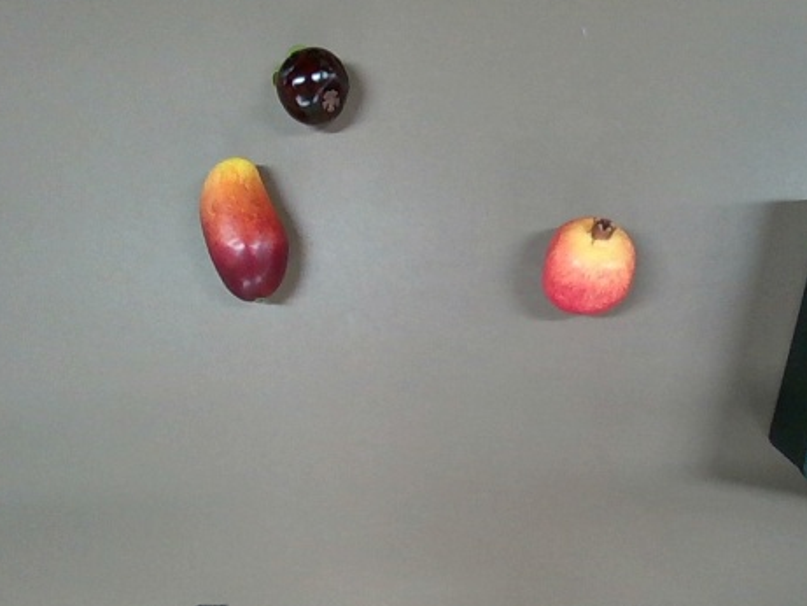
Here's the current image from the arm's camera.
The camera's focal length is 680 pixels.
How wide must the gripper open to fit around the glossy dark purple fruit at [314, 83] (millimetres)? 59mm
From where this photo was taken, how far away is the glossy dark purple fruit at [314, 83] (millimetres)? 552mm
